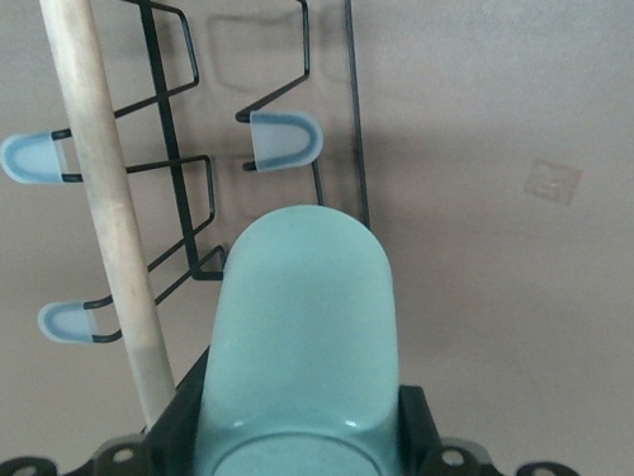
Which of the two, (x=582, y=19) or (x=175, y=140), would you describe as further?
(x=175, y=140)

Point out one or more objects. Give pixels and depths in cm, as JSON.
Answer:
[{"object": "pale mint green cup", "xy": [297, 368], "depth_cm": 12.7}]

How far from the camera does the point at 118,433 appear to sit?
1.455 feet

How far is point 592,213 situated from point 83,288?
37.7cm

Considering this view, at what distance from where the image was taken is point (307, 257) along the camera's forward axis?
16.0 cm

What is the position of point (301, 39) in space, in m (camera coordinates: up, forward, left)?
(0.123, 0.302, 0.010)

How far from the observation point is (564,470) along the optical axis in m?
0.104

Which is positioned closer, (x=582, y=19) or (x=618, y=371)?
(x=582, y=19)

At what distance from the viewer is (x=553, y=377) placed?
34.1cm

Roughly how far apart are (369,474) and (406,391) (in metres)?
0.031

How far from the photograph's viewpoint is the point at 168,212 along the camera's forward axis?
360 mm

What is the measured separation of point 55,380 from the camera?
437 millimetres

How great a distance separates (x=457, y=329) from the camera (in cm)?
34.4

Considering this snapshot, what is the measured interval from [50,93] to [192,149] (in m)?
0.109

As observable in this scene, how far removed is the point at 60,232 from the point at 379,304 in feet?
1.038

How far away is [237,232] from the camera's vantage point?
35.5 cm

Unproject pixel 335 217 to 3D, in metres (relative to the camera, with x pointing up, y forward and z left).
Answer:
(0.007, 0.180, -0.007)

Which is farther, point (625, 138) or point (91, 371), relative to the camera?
point (91, 371)
